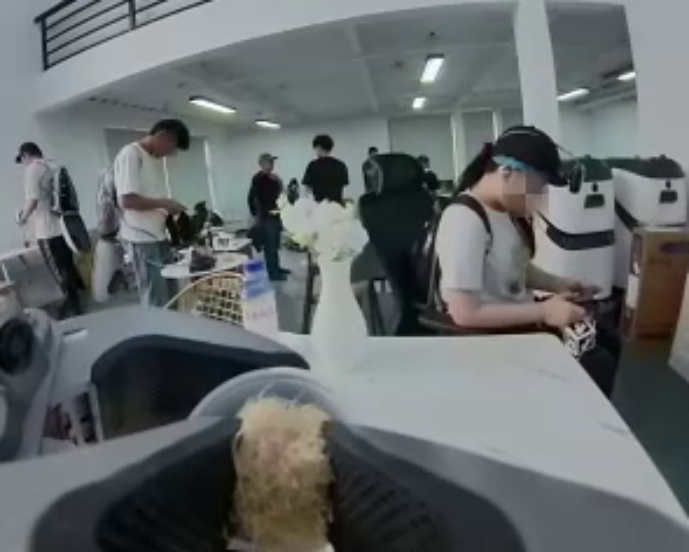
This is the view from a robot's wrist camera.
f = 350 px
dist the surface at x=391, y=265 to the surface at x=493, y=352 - 0.74 m
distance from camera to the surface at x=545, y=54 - 2.37 m
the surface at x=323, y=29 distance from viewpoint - 2.58 m
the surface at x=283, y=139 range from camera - 5.61 m
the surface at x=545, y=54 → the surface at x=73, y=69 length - 4.67 m
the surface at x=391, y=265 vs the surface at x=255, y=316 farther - the surface at x=391, y=265
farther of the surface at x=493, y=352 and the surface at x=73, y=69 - the surface at x=73, y=69
